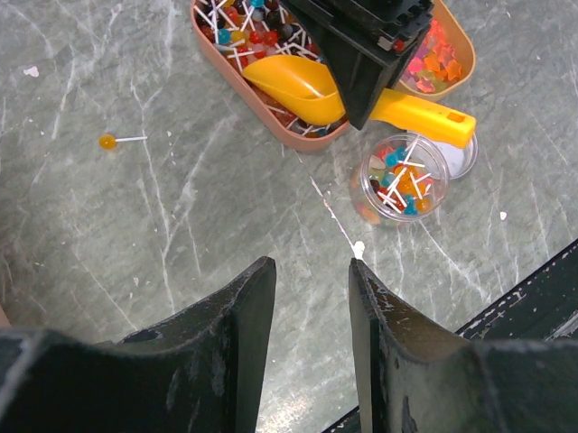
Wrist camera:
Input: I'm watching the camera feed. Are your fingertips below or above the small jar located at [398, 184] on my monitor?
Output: below
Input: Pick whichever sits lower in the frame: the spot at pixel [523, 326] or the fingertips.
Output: the spot at pixel [523, 326]
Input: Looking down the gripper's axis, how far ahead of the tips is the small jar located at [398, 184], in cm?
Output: 17.9 cm
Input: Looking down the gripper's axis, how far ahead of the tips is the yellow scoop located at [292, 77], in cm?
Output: 23.8 cm
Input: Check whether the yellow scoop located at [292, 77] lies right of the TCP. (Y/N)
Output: N
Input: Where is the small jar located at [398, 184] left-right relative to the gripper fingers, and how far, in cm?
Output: right 7.2 cm
